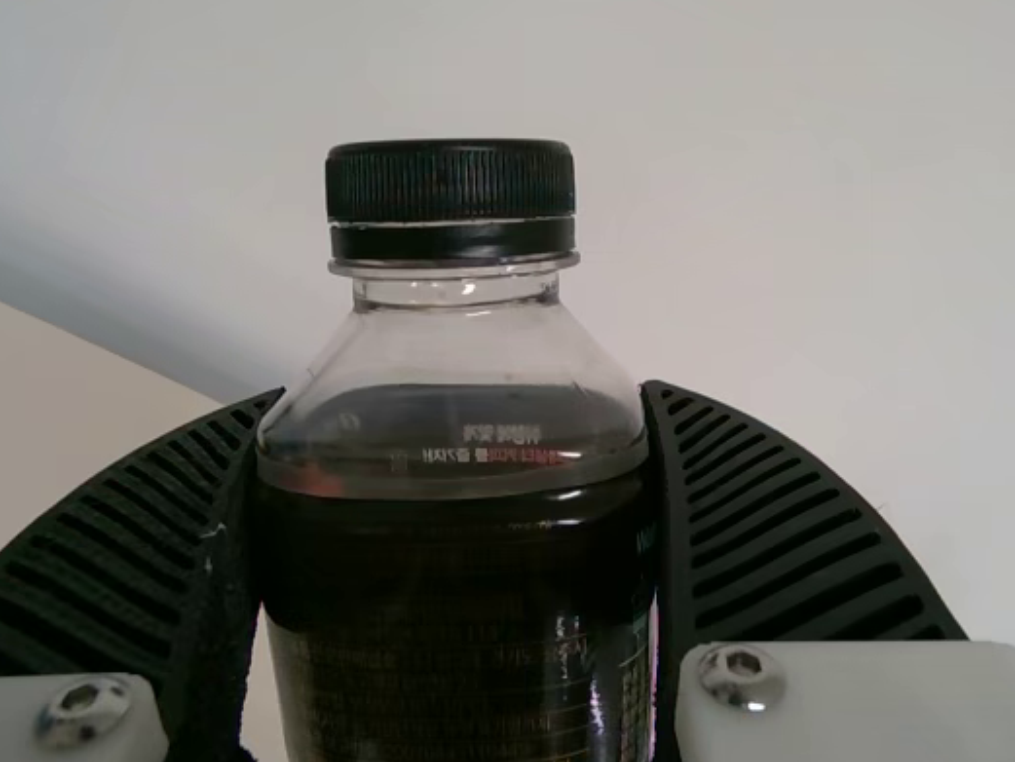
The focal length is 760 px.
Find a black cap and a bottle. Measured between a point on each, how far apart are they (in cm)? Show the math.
Black cap: pixel (474, 201), depth ≈ 10.0 cm
Bottle: pixel (452, 513), depth ≈ 9.2 cm
Offset across the image ≈ 3.9 cm
Depth offset = 10.0 - 9.2 = 0.8 cm
Straight-line distance = √(offset across the image² + depth offset²) = √(3.9² + 0.8²) = 4.0 cm
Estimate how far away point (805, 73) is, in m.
0.520
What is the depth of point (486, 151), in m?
0.099
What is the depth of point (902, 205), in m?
0.601
